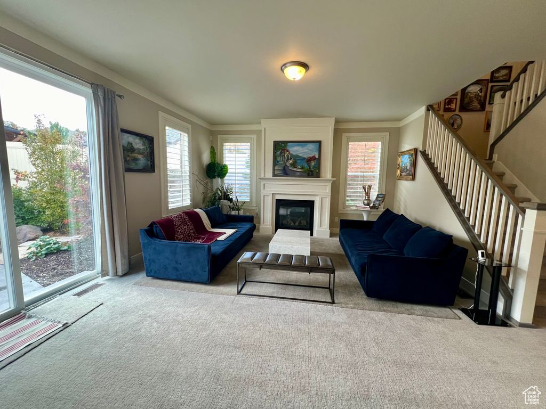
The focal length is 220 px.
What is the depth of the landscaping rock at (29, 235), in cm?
220.1
